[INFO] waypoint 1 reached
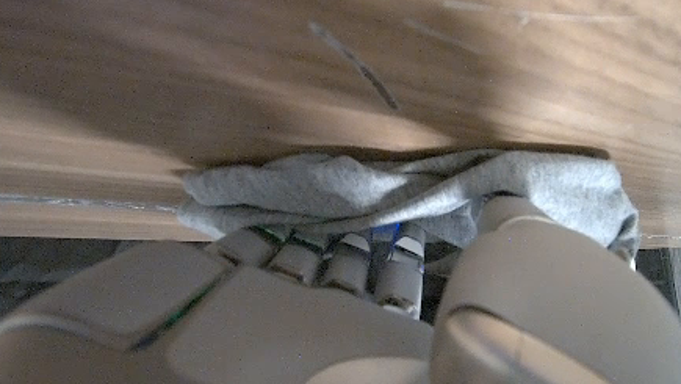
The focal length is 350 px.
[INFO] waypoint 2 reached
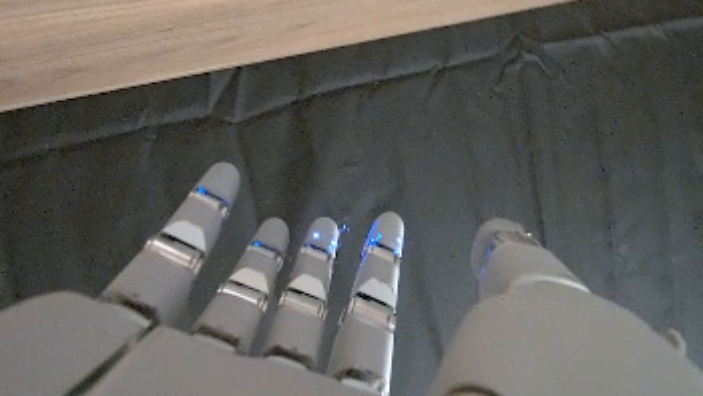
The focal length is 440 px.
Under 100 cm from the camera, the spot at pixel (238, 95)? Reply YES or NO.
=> YES
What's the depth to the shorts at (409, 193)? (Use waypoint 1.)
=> Approximately 10.4 cm
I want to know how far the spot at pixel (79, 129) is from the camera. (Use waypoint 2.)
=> Approximately 52.6 cm
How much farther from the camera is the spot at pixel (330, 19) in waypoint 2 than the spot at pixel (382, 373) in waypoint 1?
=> 43.7 cm
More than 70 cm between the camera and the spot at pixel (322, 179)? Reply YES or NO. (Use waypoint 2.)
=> NO
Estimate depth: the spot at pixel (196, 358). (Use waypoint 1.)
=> Approximately 6.1 cm
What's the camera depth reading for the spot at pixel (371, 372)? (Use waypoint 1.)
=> Approximately 6.0 cm
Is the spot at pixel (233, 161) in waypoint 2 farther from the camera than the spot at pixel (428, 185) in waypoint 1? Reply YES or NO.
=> YES
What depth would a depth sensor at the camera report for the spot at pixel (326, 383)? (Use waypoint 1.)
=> Approximately 5.9 cm
